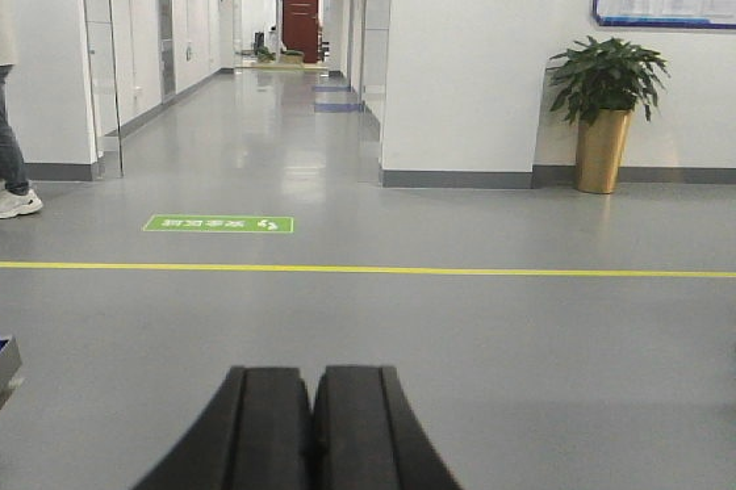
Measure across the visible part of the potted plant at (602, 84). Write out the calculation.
Actual size ≈ 74.7 cm
Edges: (575, 163), (619, 39)
Size in the image = √((619 - 575)² + (163 - 39)²) = 132 px
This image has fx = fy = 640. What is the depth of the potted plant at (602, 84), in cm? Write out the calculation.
Distance = focal length × actual size / size in the image = 640 × 74.7 / 132 = 362.2 cm
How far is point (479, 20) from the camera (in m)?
3.657
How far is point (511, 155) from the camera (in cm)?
386.0
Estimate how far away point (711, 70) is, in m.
3.937
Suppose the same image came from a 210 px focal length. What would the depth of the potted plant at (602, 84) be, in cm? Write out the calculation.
Distance = focal length × actual size / size in the image = 210 × 74.7 / 132 = 118.8 cm
